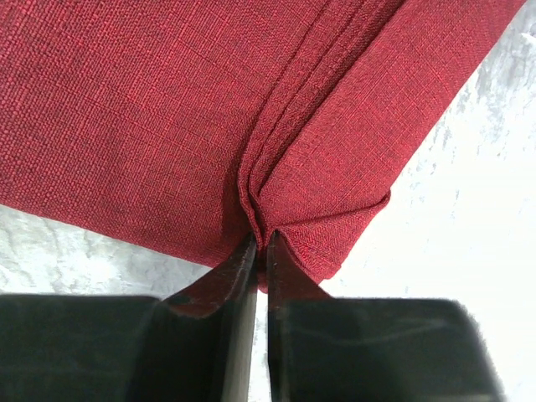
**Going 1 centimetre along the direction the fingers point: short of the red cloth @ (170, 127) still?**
Yes

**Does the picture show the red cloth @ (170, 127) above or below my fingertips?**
Above

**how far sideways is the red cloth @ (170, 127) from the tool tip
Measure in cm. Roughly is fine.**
4 centimetres to the left

